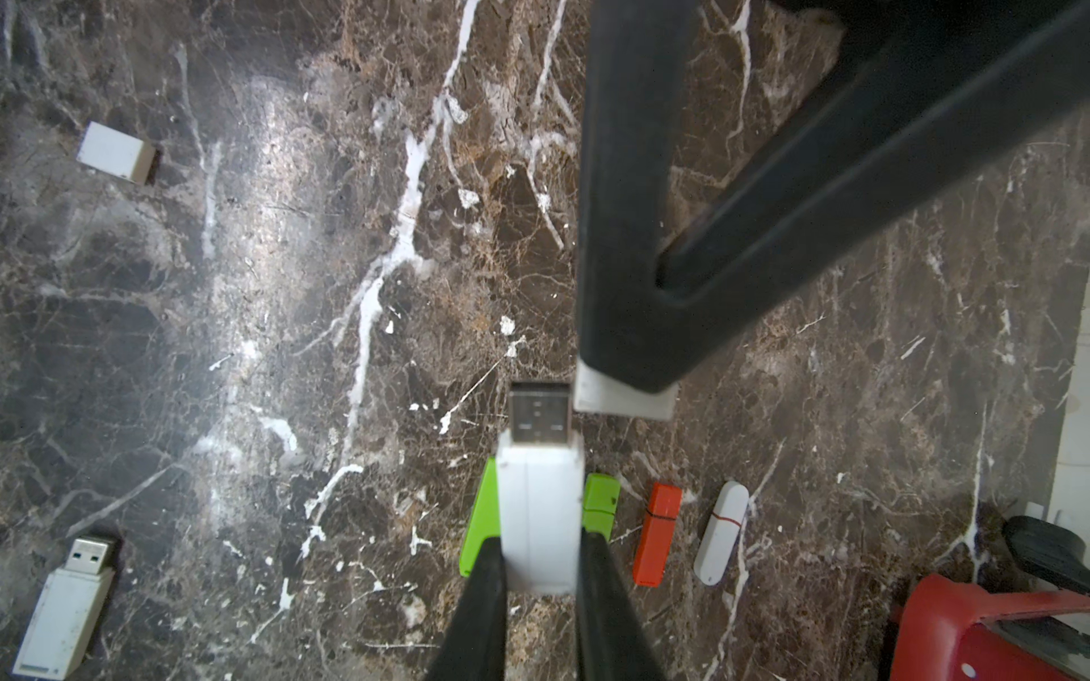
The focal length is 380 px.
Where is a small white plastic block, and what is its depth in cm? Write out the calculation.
Location: (111, 152)
Endpoints: (109, 173), (124, 134)
Span in the image = √((124 − 109)² + (173 − 134)²) = 42 px
Physical span ≈ 1.6 cm
Depth = focal length × physical span / span in the image = 380 × 1.6 / 42 = 14.5 cm
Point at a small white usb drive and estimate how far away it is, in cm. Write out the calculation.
Location: (539, 452)
Endpoints: (498, 488), (583, 488)
Span in the image = 583 − 498 = 85 px
Physical span ≈ 1.8 cm
Depth = focal length × physical span / span in the image = 380 × 1.8 / 85 = 8.0 cm
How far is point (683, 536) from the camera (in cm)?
23.6
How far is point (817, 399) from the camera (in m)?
0.256
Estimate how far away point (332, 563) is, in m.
0.186
